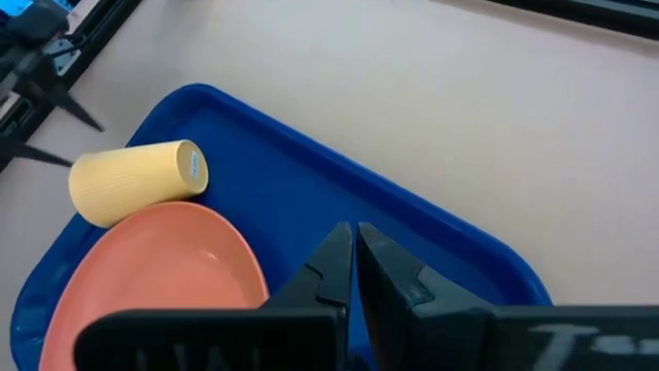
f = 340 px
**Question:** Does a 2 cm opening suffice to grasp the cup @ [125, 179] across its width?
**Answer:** No.

